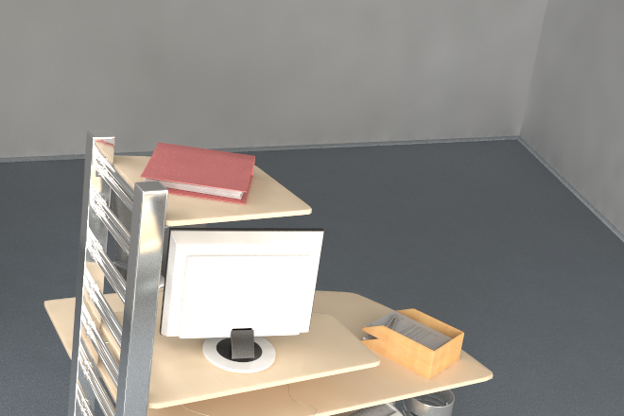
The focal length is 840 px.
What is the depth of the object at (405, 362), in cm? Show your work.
Edges: (363, 343), (460, 351)
Actual size: about 37.4 cm
Size in pixels = sqrt((460 - 363)^2 + (351 - 343)^2) = 97 px
Depth = focal length * actual size / size in pixels = 840 * 37.4 / 97 = 323.9 cm
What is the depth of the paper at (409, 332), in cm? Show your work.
Edges: (379, 318), (446, 342)
Actual size: about 27.5 cm
Size in pixels = sqrt((446 - 379)^2 + (342 - 318)^2) = 71 px
Depth = focal length * actual size / size in pixels = 840 * 27.5 / 71 = 325.4 cm
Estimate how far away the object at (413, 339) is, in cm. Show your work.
Edges: (374, 322), (456, 360)
Actual size: about 34.8 cm
Size in pixels = sqrt((456 - 374)^2 + (360 - 322)^2) = 90 px
Depth = focal length * actual size / size in pixels = 840 * 34.8 / 90 = 324.8 cm
